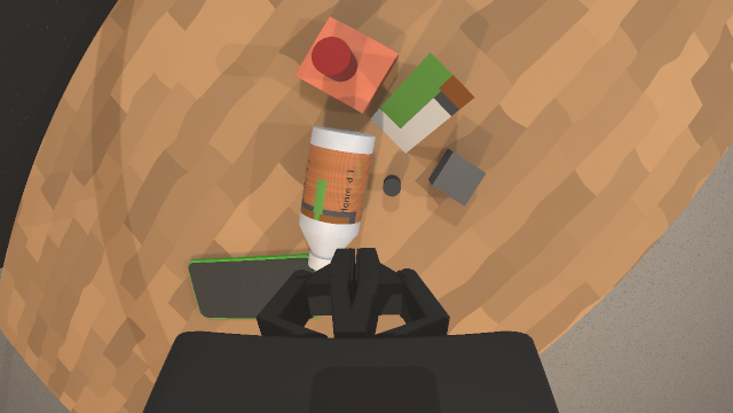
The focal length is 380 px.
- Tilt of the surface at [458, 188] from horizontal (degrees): 0
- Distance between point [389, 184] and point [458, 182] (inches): 2.5
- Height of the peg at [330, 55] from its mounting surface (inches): 2.2
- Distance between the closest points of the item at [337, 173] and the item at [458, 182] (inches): 2.3
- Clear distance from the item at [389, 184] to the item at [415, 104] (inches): 0.9
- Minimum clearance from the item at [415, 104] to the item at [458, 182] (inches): 1.0
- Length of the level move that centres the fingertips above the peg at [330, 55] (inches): 4.7
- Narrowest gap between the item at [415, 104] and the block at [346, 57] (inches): 0.3
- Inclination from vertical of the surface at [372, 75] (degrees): 90
